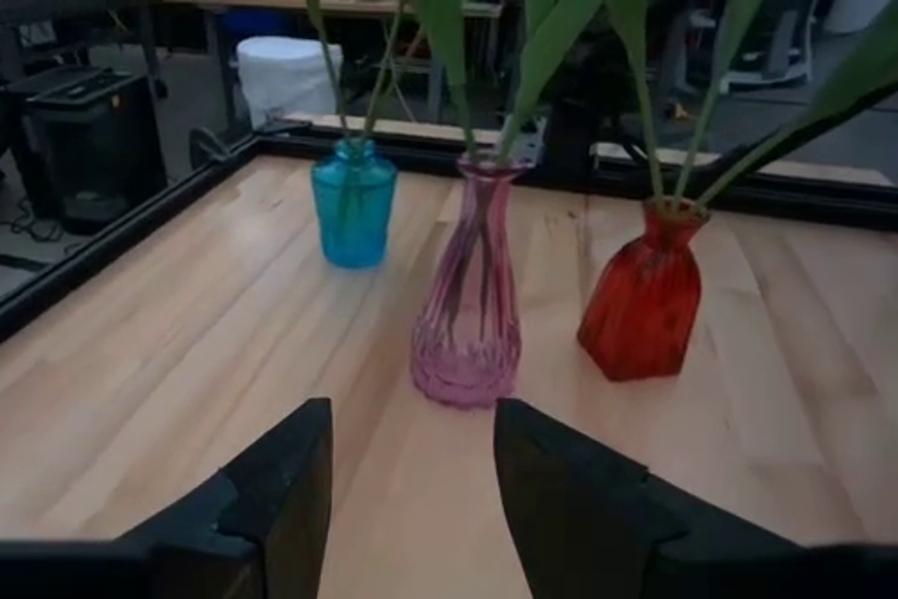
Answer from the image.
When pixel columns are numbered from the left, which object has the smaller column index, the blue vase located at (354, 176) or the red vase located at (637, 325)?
the blue vase
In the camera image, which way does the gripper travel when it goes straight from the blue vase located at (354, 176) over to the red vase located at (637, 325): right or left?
right
